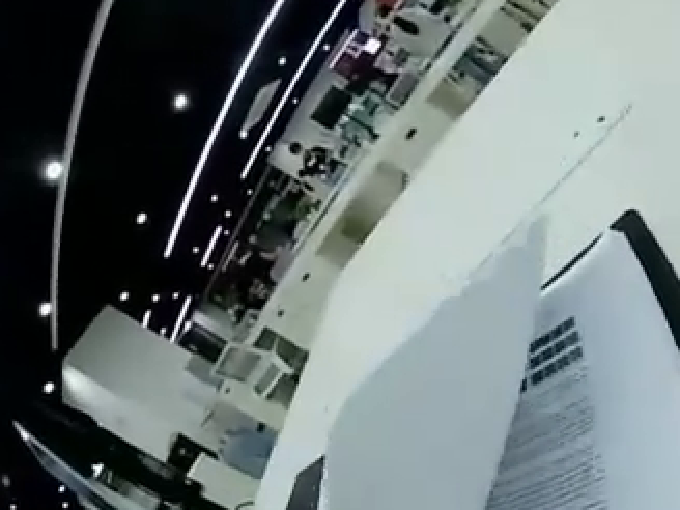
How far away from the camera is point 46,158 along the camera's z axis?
9.282 ft

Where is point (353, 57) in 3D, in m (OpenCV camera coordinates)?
(0.186, -2.377, 4.847)

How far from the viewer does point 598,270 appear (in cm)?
22.6

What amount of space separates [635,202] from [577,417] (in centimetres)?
15.1

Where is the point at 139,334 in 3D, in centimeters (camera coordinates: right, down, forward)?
(-228.8, 84.0, 459.4)

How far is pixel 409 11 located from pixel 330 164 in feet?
7.781

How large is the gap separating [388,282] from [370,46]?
4.858 meters

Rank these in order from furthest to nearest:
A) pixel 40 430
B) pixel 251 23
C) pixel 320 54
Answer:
pixel 320 54 → pixel 251 23 → pixel 40 430

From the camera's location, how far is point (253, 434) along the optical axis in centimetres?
388.3

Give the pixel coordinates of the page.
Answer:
(430, 409)

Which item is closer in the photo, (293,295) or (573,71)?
(573,71)

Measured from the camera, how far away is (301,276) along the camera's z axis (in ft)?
9.445

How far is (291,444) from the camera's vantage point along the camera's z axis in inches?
24.79

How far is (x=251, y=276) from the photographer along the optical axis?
5106 mm

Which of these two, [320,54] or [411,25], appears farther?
[320,54]

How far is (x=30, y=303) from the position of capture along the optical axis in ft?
11.049

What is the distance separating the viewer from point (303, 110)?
597.1cm

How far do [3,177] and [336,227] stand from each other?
2.536 metres
